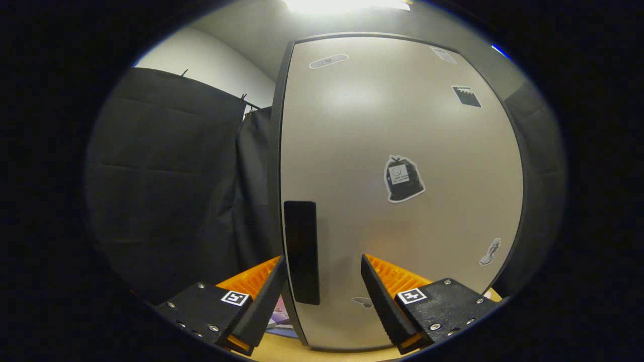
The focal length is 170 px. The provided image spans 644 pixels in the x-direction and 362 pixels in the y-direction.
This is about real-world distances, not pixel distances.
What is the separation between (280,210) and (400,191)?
0.127 m

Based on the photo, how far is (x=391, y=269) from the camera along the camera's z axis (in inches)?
4.18

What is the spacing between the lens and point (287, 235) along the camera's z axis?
14.2cm

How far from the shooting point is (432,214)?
0.137 metres

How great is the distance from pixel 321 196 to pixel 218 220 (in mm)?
598

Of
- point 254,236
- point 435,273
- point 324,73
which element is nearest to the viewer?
point 435,273

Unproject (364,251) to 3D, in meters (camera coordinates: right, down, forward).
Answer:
(0.044, 0.082, 0.154)

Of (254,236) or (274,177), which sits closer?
(274,177)

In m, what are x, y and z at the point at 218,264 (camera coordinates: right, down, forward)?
(-0.429, 0.373, 0.475)

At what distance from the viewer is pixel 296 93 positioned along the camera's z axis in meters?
0.177

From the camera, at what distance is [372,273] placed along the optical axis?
0.105 m

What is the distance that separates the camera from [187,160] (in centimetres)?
47.5

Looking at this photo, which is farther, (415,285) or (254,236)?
(254,236)

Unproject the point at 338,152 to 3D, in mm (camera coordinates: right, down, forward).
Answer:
(17, -38, 163)

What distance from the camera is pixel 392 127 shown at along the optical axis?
0.150 meters

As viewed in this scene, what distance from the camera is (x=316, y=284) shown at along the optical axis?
0.136 m

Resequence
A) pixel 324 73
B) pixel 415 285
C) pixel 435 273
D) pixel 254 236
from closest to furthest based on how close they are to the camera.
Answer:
pixel 415 285 → pixel 435 273 → pixel 324 73 → pixel 254 236

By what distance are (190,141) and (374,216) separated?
749 mm

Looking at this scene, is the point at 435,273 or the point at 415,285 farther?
the point at 435,273

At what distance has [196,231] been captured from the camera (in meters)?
0.456

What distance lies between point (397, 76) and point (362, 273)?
0.269m

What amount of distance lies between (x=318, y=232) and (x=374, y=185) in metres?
0.081

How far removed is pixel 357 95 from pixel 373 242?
0.190 meters
